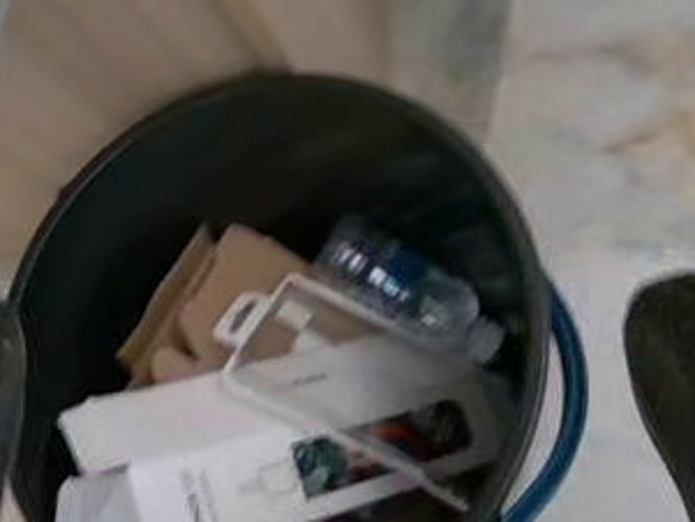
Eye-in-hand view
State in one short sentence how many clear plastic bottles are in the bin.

There is one clear plastic bottle in the bin.

How far is the point at [326, 500] from me, looking through this camera (cm)? Answer in JSON.

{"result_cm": 53.2}

depth of the point at [342, 483]
Give it in cm. Answer in JSON.

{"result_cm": 54.1}

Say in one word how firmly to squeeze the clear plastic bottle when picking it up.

Gently

For this image, determine the depth of the white box seen at [190, 511]. Give it in cm. Answer in JSON.

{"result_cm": 51.2}

Which has more distance from the camera: the small bottle seen at [393, 266] or the point at [79, 511]? Answer in JSON.

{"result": "small bottle seen at [393, 266]"}

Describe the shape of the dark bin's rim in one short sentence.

The bin's rim is round.

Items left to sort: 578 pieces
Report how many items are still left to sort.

578 pieces

